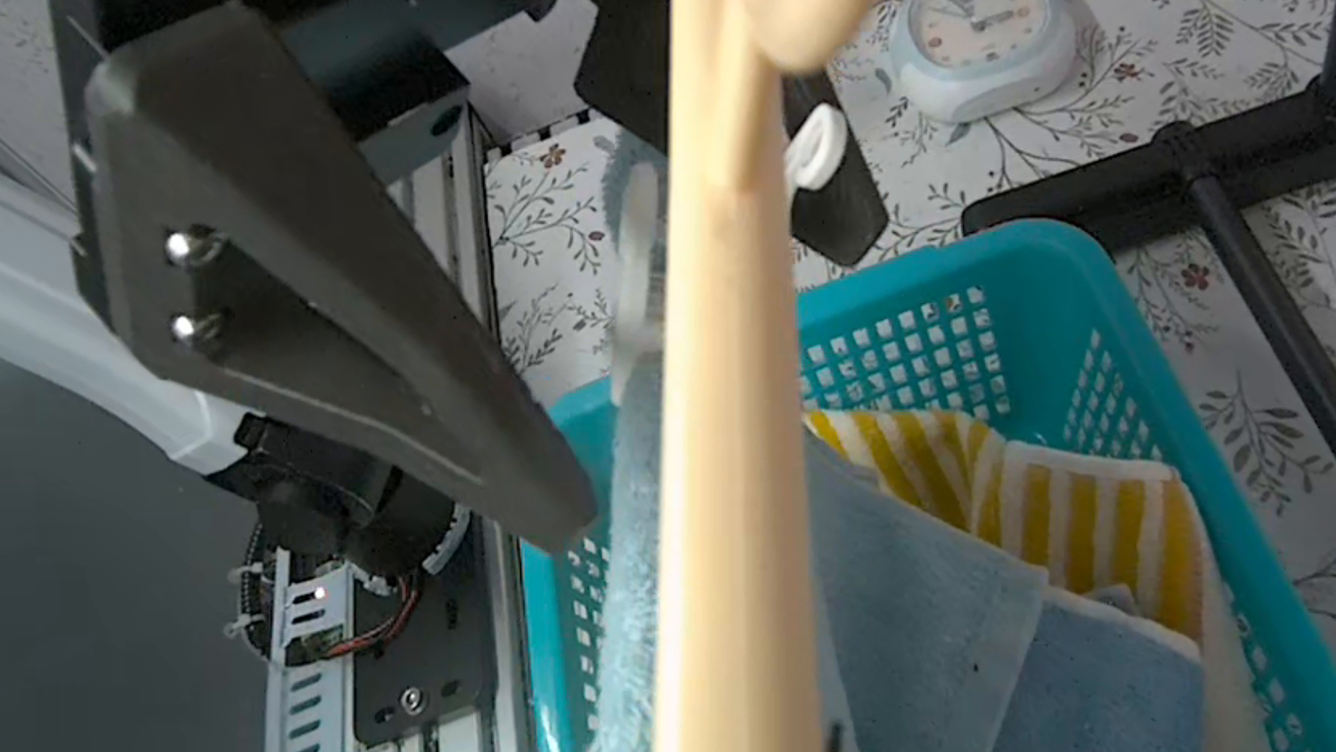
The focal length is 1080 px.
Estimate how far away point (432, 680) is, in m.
0.530
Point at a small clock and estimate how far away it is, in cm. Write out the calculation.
Position in the image: (984, 44)
Edge pixels: (889, 75), (1075, 6)
Apparent span = sqrt((1075 - 889)^2 + (75 - 6)^2) = 198 px
True span ≈ 11.4 cm
Distance = focal length * true span / apparent span = 1080 * 11.4 / 198 = 62.2 cm
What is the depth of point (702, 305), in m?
0.095
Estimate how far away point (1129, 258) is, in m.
0.566
